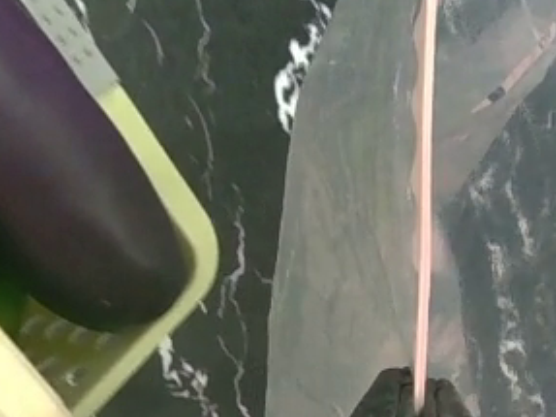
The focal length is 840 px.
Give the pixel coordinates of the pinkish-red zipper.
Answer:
(425, 111)

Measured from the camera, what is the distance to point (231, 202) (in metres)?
0.38

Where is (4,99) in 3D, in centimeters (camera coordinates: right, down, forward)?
(-6.3, -2.5, 21.6)

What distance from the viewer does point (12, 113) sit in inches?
8.52

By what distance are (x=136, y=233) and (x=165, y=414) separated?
142 mm

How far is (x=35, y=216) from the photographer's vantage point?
22.2cm

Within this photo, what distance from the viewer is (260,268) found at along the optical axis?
0.39m

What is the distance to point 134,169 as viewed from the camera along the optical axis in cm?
23.9

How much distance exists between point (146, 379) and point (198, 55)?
0.14m

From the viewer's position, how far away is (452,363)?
477 mm

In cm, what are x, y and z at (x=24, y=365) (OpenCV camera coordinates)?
(-5.4, 3.5, 19.2)

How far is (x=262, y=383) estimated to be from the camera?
0.39 meters

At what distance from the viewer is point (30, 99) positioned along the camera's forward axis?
22.0 centimetres

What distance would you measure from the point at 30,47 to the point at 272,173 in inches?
7.17
